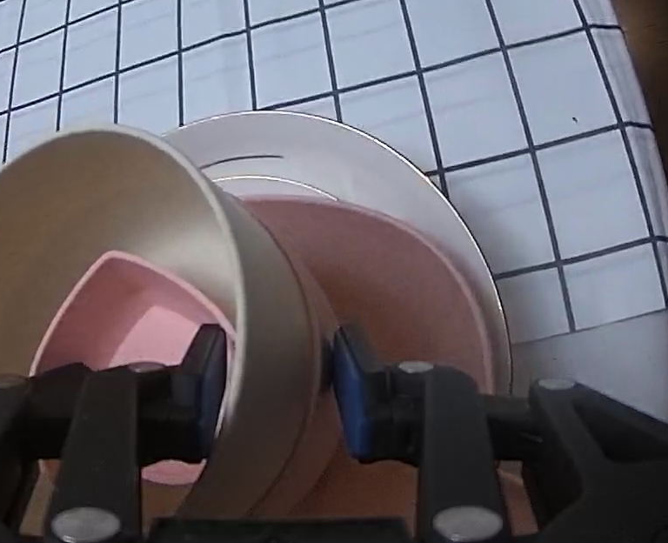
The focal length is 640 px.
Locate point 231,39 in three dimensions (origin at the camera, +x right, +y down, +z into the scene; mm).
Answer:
(-50, -115, 304)

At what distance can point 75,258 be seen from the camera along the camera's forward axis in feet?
0.574

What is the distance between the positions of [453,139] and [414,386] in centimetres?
17.8

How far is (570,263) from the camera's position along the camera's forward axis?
0.781 ft

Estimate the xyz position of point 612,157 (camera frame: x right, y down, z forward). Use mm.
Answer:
(112, -43, 239)

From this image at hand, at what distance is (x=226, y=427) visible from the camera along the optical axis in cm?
11.0

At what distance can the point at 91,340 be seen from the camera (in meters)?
0.171

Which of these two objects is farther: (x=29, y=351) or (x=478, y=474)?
(x=29, y=351)

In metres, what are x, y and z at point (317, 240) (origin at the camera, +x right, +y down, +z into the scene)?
(-0.005, -0.010, 0.217)

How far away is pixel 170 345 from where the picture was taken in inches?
6.84

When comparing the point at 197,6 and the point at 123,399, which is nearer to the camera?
the point at 123,399

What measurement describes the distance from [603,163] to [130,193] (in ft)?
0.589

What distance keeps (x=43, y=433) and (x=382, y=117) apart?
0.215m

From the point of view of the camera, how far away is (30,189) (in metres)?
0.158

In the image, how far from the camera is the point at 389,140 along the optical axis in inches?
10.61

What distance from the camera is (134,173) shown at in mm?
160

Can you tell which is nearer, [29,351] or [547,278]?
[29,351]

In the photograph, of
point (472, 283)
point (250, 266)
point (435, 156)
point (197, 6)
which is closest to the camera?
point (250, 266)

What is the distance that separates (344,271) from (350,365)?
0.096m

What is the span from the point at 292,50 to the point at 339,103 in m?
0.039

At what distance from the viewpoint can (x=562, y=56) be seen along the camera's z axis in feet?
0.833

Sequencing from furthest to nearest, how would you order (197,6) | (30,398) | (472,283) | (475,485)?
(197,6)
(472,283)
(30,398)
(475,485)

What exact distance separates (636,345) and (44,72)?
0.335 meters
